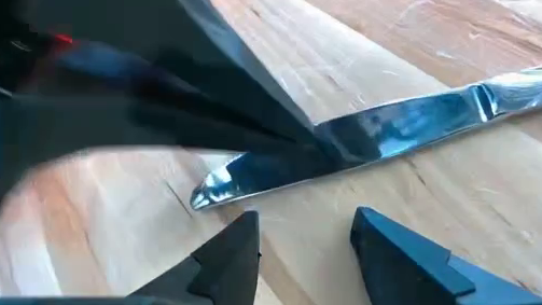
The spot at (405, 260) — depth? 2.9 inches
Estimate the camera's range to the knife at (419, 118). 4.1 inches
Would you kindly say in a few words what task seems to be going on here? Picking up a table knife
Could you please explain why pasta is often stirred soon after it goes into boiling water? Stirring keeps the pieces of pasta from sticking together.
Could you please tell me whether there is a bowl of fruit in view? No, there is no bowl of fruit in view.
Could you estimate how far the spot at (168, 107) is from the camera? 3.4 inches
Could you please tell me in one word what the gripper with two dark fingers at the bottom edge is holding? Nothing
